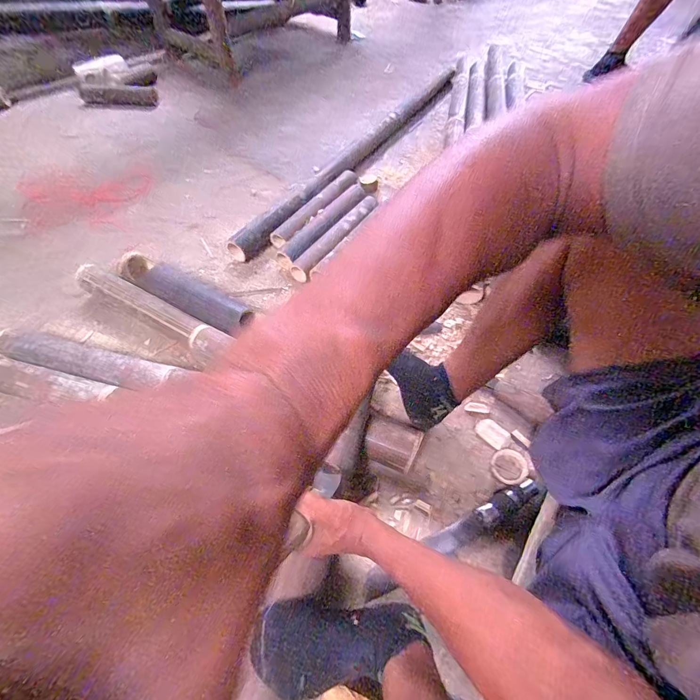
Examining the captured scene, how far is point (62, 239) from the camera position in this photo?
101.1cm

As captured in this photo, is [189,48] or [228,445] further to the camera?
[189,48]

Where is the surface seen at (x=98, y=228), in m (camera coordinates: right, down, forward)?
(-0.721, -0.347, 1.024)

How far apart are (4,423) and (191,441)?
34.5cm

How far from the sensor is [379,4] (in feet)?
6.661

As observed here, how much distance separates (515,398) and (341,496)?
1.268 feet

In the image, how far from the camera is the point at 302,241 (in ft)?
3.071

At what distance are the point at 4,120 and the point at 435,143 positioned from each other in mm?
1529

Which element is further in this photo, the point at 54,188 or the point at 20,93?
the point at 20,93

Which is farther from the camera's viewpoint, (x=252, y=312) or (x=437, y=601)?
(x=252, y=312)

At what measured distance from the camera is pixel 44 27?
4.442 feet

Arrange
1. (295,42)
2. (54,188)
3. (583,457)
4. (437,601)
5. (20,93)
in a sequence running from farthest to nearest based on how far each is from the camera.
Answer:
(295,42) → (20,93) → (54,188) → (583,457) → (437,601)

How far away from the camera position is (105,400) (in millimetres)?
661

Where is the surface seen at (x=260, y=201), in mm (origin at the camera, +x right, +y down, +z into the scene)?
(-281, -468, 1125)

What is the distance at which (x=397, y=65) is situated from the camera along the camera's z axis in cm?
179.8

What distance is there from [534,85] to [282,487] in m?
2.108

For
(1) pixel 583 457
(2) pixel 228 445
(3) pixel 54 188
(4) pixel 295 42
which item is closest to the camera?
(1) pixel 583 457

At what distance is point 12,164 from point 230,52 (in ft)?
3.340

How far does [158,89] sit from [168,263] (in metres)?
1.050

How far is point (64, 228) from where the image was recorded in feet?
3.372

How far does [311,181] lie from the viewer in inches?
42.08

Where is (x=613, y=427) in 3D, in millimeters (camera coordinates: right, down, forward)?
(295, 87, 402)

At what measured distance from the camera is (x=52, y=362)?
69.6 centimetres
